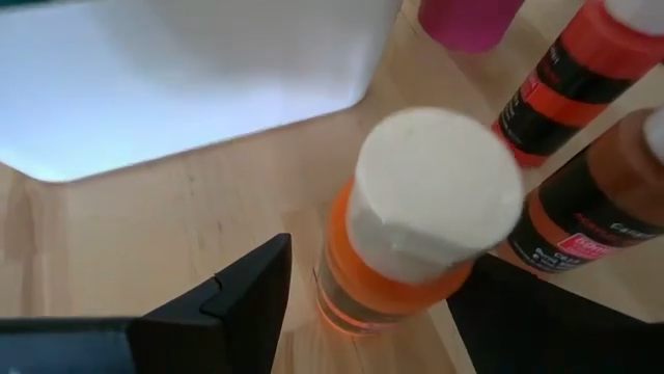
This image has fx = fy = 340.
end effector tip to the upright orange paint bottle at (415, 222) distance (centimeters): 6
